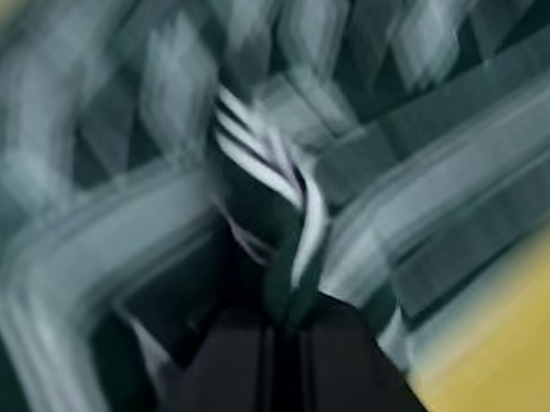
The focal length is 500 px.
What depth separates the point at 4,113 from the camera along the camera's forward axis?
0.181 metres

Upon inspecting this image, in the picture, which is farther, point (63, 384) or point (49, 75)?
point (49, 75)

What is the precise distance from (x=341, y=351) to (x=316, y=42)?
14.8cm

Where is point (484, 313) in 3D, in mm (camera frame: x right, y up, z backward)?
(63, -32, -152)

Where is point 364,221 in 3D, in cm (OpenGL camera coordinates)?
(2.6, -0.5, -15.1)

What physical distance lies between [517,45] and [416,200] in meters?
0.078

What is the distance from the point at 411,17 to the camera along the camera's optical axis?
0.202 m

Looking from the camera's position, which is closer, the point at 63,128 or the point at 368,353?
the point at 368,353

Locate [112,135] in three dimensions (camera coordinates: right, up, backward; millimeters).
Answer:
(-52, 22, -164)

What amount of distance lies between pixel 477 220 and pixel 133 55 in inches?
5.13

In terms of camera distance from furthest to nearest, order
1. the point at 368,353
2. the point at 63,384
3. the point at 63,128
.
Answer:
the point at 63,128 > the point at 63,384 > the point at 368,353

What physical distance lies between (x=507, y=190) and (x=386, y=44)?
2.72 inches

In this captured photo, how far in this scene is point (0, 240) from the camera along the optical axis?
0.145m

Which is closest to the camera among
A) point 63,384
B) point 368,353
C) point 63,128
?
point 368,353

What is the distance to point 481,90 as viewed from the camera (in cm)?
18.3

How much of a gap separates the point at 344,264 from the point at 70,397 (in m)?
0.080

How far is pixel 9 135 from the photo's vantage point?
0.567 ft

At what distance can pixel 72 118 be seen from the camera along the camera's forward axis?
17.0 cm

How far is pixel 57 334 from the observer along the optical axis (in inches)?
4.96

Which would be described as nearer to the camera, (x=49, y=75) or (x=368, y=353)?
(x=368, y=353)

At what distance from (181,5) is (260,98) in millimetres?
54

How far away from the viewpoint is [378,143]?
0.562 ft

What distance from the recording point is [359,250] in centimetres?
14.4
